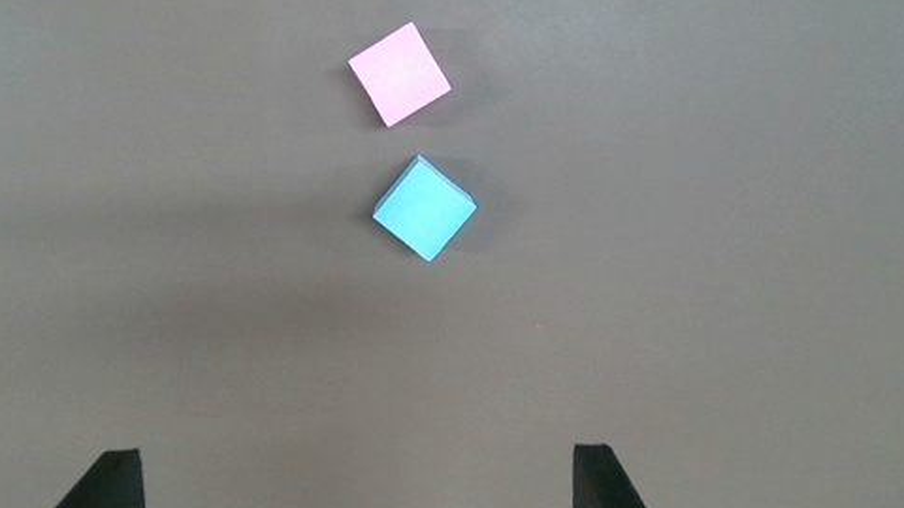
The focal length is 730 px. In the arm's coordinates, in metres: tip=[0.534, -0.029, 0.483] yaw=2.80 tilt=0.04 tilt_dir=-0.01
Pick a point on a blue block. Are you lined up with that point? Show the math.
Blue block: pixel (422, 209)
Going straight down, the gripper lands at: (410, 200)
Error right in the picture ≈ 0.010 m
Error up in the picture ≈ -0.008 m
Picture right, in the arm's axes = (cos(yaw), sin(yaw)) = (cos(2.80), sin(2.80)) = (-0.942, 0.335)
Picture up, in the arm's axes = (-sin(yaw), cos(yaw)) = (-0.335, -0.942)
Move = error right × picture right + error up × picture up = 0.010 × (-0.942, 0.335) + (-0.008) × (-0.335, -0.942) = (-0.007, 0.011) m
New position = tip + move = (0.534, -0.029) + (-0.007, 0.011) = (0.527, -0.018) m
Distance to move = √((-0.007)² + 0.011²) = 0.013 m
Lined up (within 0.02 m)? 0.013 < 0.02, so yes
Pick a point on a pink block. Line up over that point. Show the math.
Pink block: pixel (400, 74)
Going straight down, the gripper lands at: (410, 200)
Error right in the picture ≈ -0.007 m
Error up in the picture ≈ 0.100 m
Picture right, in the arm's axes = (cos(yaw), sin(yaw)) = (cos(2.80), sin(2.80)) = (-0.942, 0.335)
Picture up, in the arm's axes = (-sin(yaw), cos(yaw)) = (-0.335, -0.942)
Move = error right × picture right + error up × picture up = -0.007 × (-0.942, 0.335) + 0.100 × (-0.335, -0.942) = (-0.027, -0.097) m
New position = tip + move = (0.534, -0.029) + (-0.027, -0.097) = (0.507, -0.126) m
Distance to move = √((-0.027)² + (-0.097)²) = 0.101 m
Lined up before moving (within 0.02 m)? 0.101 ≥ 0.02, so no
